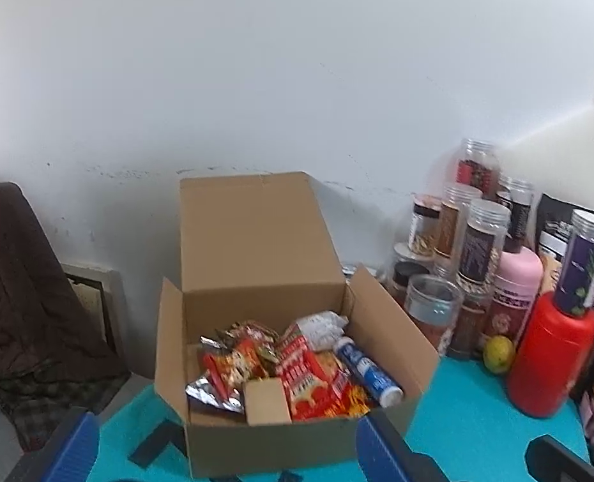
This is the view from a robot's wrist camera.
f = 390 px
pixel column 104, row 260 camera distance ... 94cm
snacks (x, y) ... column 289, row 379
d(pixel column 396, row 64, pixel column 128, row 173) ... 61cm
